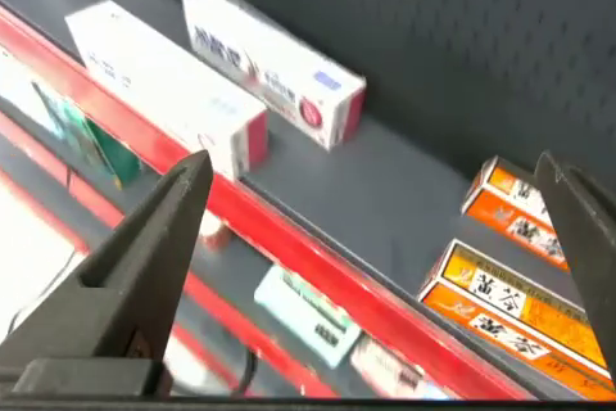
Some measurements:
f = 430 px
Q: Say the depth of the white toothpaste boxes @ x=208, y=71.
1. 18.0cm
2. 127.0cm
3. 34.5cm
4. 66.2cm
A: 3
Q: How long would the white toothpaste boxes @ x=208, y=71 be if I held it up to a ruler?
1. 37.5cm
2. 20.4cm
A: 2
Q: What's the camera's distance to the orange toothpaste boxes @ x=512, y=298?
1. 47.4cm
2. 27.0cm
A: 2
